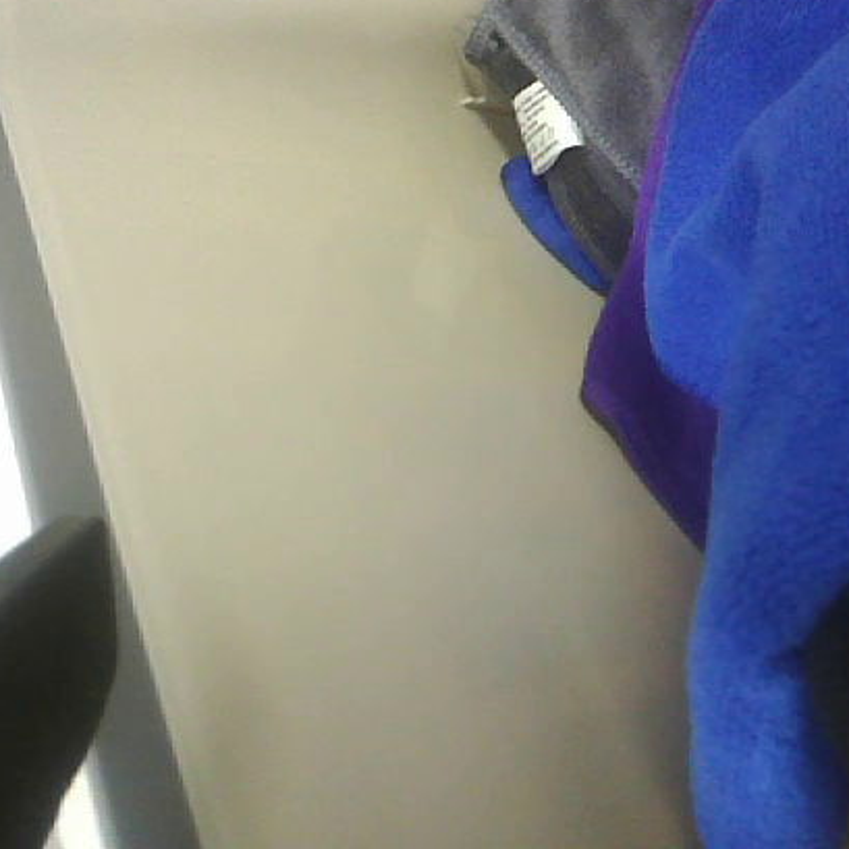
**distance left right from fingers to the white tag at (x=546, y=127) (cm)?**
Right by 3.3 centimeters

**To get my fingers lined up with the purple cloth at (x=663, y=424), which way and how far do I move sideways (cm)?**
Right by 5.6 centimeters

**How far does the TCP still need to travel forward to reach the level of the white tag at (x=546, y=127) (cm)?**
20.1 centimeters

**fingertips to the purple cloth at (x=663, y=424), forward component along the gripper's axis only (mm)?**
129 millimeters

